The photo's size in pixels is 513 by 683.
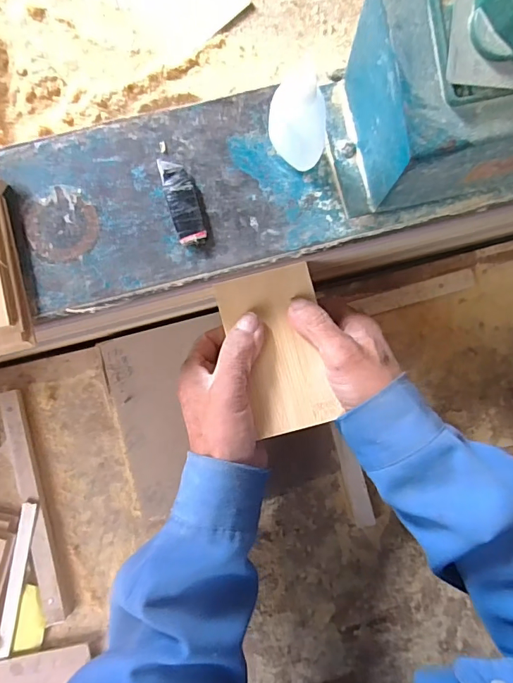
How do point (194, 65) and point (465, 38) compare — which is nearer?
point (465, 38)

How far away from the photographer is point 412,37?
0.240m

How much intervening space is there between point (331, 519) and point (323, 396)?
177 mm

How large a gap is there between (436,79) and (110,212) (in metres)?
0.226

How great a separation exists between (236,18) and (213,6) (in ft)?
0.087

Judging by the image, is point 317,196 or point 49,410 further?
point 49,410

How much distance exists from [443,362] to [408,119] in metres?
0.296

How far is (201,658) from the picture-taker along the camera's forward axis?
0.304 m

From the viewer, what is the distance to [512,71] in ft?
0.776

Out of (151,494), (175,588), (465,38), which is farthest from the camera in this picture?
(151,494)

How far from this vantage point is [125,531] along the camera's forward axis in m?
0.465

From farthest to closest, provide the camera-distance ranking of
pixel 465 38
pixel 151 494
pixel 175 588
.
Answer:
pixel 151 494 → pixel 175 588 → pixel 465 38

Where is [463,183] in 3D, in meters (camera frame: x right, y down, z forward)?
(0.140, -0.107, 0.308)

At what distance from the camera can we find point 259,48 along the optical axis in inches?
19.09

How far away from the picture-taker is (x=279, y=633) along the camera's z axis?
0.457 m

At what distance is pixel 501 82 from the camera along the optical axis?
0.238 meters

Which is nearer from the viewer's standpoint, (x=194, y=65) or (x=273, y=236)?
(x=273, y=236)

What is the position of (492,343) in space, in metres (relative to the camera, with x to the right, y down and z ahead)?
(0.248, 0.002, 0.478)

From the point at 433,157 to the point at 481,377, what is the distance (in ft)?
0.970

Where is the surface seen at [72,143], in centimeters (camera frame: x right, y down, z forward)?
(-13.5, -14.6, 33.6)

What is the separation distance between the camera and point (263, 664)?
0.456 m

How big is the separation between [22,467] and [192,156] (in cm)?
34.4

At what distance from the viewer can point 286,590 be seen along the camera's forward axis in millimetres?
460
